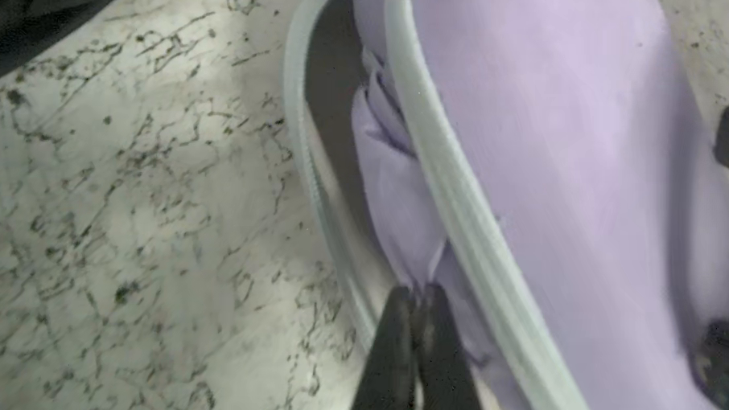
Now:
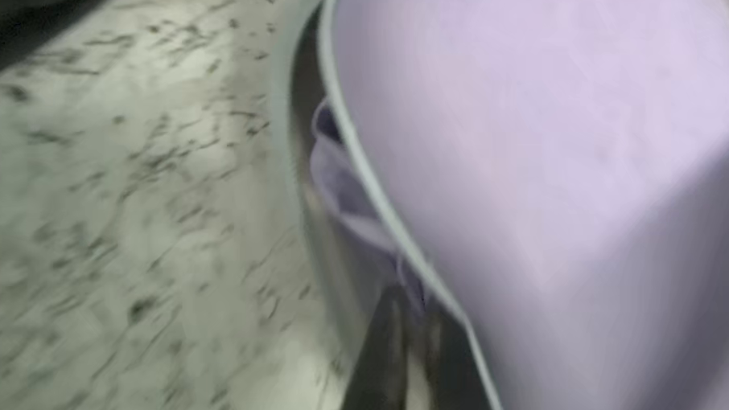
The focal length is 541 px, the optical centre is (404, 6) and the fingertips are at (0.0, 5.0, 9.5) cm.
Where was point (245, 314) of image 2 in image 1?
[221, 296]
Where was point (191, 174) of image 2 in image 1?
[173, 168]
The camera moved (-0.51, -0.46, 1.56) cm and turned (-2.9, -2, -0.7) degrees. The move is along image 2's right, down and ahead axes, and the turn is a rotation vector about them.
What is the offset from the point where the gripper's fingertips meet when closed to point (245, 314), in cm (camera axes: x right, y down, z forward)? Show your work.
Match in image 1: (221, 296)
Lens distortion: small
Without the rotation = (221, 296) rotated by (2.9, 2, 0.7) degrees = (243, 257)
Shift in y = 257 - 314 = -57 px
Pixels from centre = 257 - 6 = 251 px
Depth = (focal length * move down - pixels from centre * move ahead) / shift = (541 * (-0.46) - 251 * 1.56) / (-57) = (-248.86 - 391.56) / (-57) = -640.42 / (-57) = 11.2 cm
Right of the camera ≈ -3.3 cm
Down from the camera ≈ 6.0 cm
Offset = (right, down, depth) - fingertips = (-3.3, 6.0, 11.2) - (0.0, 5.0, 9.5) = (-3.3, 1.0, 1.7) cm
Between the fingers? maybe
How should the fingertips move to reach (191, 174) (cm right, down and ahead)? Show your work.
Match in image 1: (173, 168)
Lens distortion: small
Without the rotation = (173, 168) rotated by (2.9, 2, 0.7) degrees = (196, 134)
Shift in y = 134 - 174 = -40 px
Pixels from centre = 134 - 6 = 128 px
Depth = (focal length * move down - pixels from centre * move ahead) / shift = (541 * (-0.46) - 128 * 1.56) / (-40) = (-248.86 - 199.68) / (-40) = -448.54 / (-40) = 11.2 cm
Right of the camera ≈ -4.4 cm
Down from the camera ≈ 3.3 cm
Offset = (right, down, depth) - fingertips = (-4.4, 3.3, 11.2) - (0.0, 5.0, 9.5) = (-4.4, -1.7, 1.7) cm
Between the fingers? no
